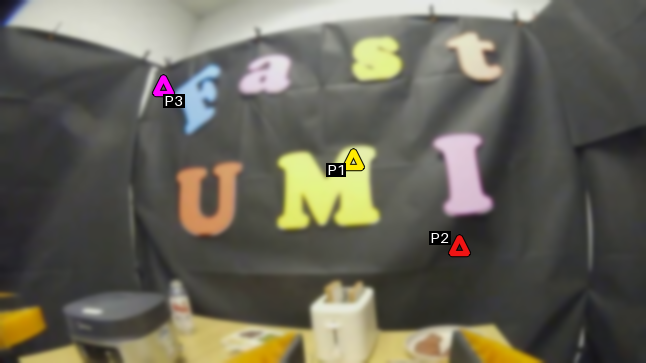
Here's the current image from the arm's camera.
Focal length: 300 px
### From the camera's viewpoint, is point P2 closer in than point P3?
Yep.

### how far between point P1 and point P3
Somewhere around 45.3 in.

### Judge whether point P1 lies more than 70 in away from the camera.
Nope.

